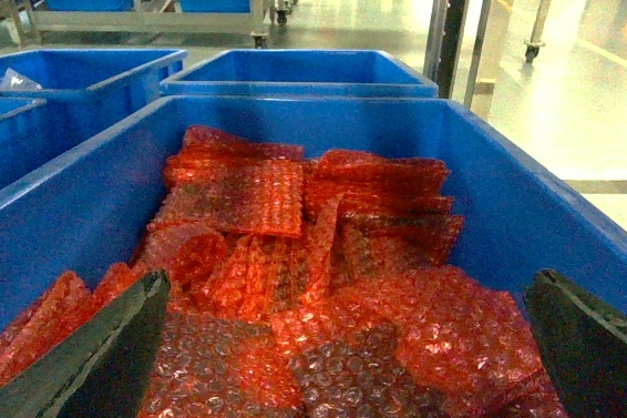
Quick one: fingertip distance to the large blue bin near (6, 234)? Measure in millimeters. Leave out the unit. 230
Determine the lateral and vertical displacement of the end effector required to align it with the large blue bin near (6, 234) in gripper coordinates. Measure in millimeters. left by 178, down by 79
